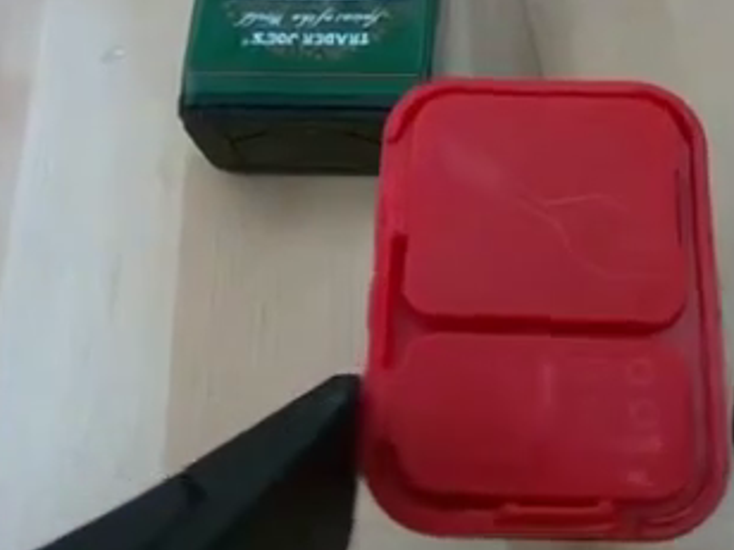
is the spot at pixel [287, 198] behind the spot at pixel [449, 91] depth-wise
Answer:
Yep
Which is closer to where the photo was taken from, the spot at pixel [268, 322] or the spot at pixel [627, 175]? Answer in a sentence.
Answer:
Comparing the spot at pixel [268, 322] and the spot at pixel [627, 175], the smaller distance from the camera belongs to the spot at pixel [627, 175].
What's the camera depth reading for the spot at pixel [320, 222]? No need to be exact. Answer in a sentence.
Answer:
Judging by eye, the spot at pixel [320, 222] is 197 mm from the camera.
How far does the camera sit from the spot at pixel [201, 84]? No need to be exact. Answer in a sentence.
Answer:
Judging by eye, the spot at pixel [201, 84] is 178 mm from the camera.
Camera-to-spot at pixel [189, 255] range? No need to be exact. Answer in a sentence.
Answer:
The distance between the lens and the spot at pixel [189, 255] is 199 mm.
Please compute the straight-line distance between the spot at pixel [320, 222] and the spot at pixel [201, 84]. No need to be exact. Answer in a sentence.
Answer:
From the spot at pixel [320, 222] to the spot at pixel [201, 84] it is 43 mm.
